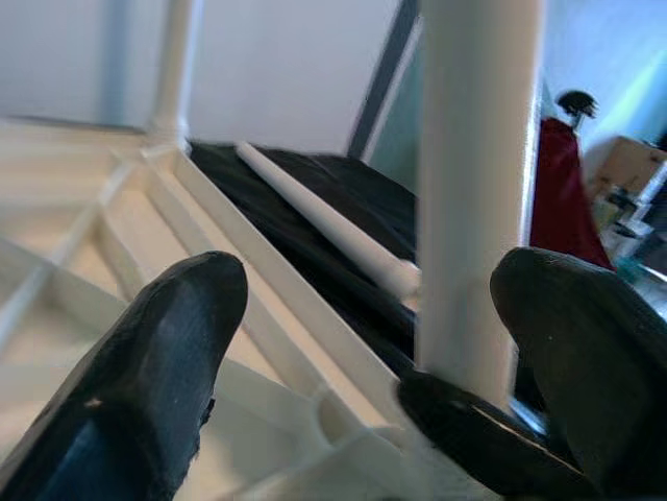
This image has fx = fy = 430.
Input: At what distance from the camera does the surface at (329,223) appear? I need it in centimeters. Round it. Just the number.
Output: 53
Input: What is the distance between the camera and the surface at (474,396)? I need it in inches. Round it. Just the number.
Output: 5
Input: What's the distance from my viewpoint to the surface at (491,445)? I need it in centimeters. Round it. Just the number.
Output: 11
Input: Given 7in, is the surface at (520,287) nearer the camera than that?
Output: yep
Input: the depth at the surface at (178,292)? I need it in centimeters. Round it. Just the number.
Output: 7
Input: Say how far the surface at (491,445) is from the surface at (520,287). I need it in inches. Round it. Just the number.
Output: 2
